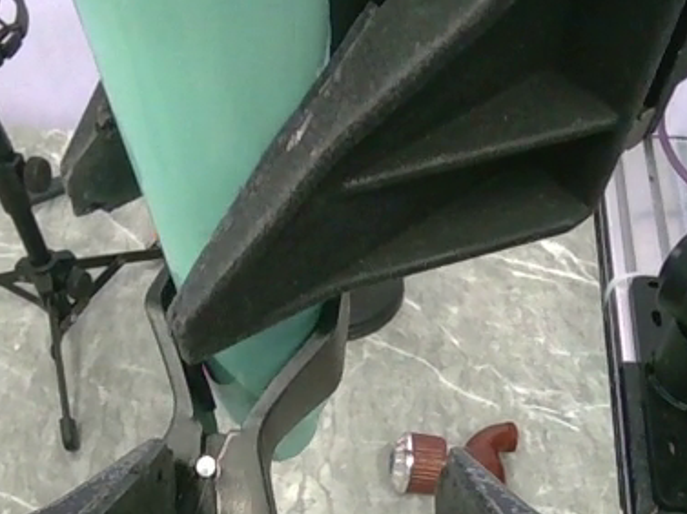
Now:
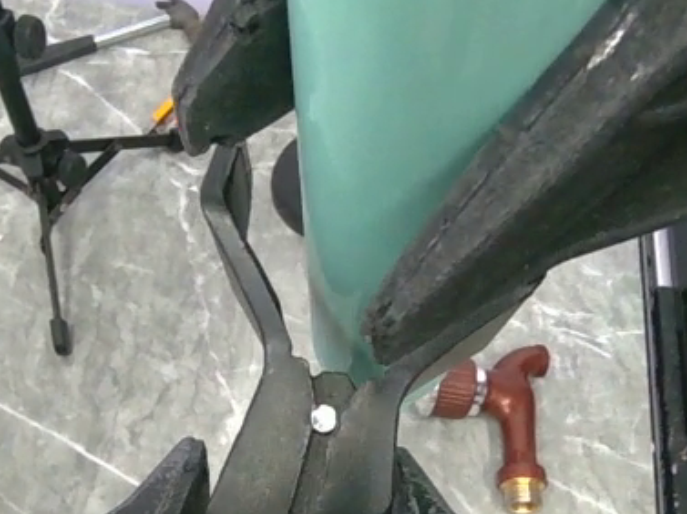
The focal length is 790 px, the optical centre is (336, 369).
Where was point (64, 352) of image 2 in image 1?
[73, 448]
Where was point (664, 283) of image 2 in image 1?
[628, 359]
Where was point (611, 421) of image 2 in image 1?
[580, 491]
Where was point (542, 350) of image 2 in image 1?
[511, 427]
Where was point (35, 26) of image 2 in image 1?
[41, 165]
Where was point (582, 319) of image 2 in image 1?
[551, 396]
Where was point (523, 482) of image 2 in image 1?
out of view
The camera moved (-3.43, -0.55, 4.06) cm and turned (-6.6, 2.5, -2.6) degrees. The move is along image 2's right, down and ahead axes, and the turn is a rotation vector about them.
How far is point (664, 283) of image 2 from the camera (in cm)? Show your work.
Match in image 1: (628, 359)
Lens distortion: small
Corrected for the turn = (628, 359) rotated by (6.6, -2.5, 2.6) degrees = (594, 281)
Shift in x = 594 - 664 = -70 px
Pixels from centre = 594 - 336 = 258 px
Depth = (focal length × move right - pixels from centre × move ahead) / shift = (790 × (-3.43) - 258 × 4.06) / (-70) = (-2709.7 - 1047.48) / (-70) = -3757.18 / (-70) = 53.7 cm
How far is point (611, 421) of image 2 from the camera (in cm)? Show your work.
Match in image 1: (580, 491)
Lens distortion: small
Corrected for the turn = (580, 491) rotated by (6.6, -2.5, 2.6) degrees = (537, 408)
Shift in x = 537 - 611 = -74 px
Pixels from centre = 537 - 336 = 201 px
Depth = (focal length × move right - pixels from centre × move ahead) / shift = (790 × (-3.43) - 201 × 4.06) / (-74) = (-2709.7 - 816.06) / (-74) = -3525.76 / (-74) = 47.6 cm
